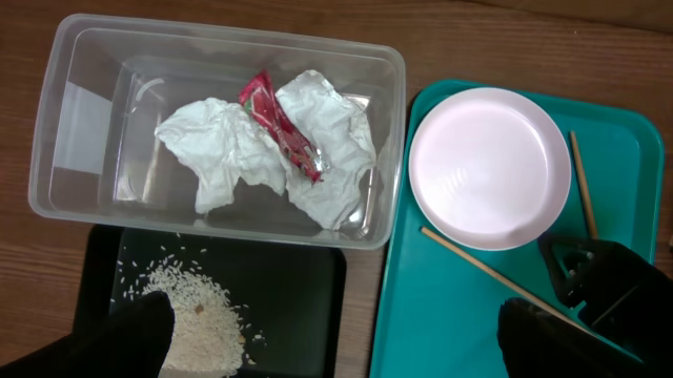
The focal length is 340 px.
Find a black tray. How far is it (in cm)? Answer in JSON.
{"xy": [284, 278], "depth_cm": 39.2}
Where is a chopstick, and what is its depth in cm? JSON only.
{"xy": [590, 216], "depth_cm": 40.4}
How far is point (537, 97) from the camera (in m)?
0.411
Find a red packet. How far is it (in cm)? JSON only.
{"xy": [258, 100], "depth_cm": 36.3}
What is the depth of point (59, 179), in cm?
31.3
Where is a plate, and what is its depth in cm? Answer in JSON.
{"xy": [489, 158], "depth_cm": 40.9}
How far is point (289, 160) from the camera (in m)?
0.357
